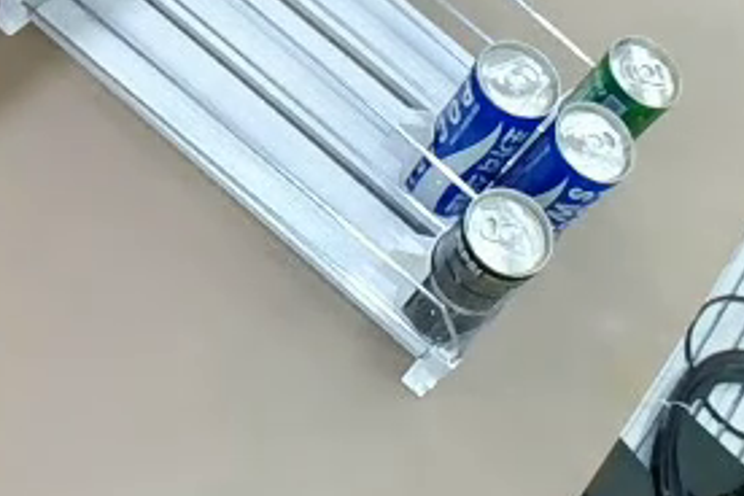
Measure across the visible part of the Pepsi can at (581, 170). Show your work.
Actual size: about 4.9 cm
Opposite edges: (542, 135), (605, 193)
Apparent size = sqrt((605 - 542)^2 + (193 - 135)^2) = 86 px
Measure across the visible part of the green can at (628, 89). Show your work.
Actual size: about 4.9 cm
Opposite edges: (599, 64), (660, 117)
Apparent size = sqrt((660 - 599)^2 + (117 - 64)^2) = 81 px
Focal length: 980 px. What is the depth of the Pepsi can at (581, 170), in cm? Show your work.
Distance from the camera = focal length * actual size / apparent size = 980 * 4.9 / 86 = 55.8 cm
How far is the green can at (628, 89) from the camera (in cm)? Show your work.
Distance from the camera = focal length * actual size / apparent size = 980 * 4.9 / 81 = 59.3 cm
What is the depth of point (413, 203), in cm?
64.3
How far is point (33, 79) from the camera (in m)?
0.604
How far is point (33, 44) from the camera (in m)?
0.613
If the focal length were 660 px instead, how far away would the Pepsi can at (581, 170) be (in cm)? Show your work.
Distance from the camera = focal length * actual size / apparent size = 660 * 4.9 / 86 = 37.6 cm
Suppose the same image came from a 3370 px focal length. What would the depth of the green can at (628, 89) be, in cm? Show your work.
Distance from the camera = focal length * actual size / apparent size = 3370 * 4.9 / 81 = 203.9 cm
